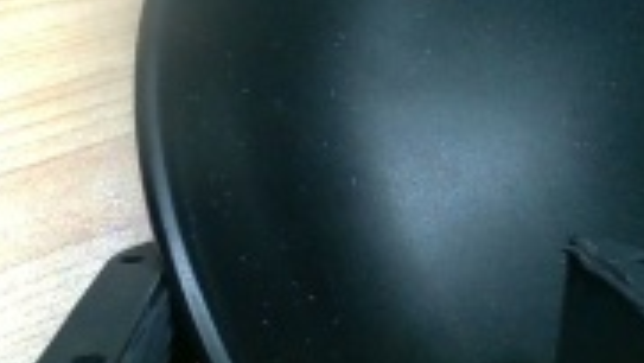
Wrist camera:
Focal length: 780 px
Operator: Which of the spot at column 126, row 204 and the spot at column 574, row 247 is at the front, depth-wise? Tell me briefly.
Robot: The spot at column 574, row 247, I think.
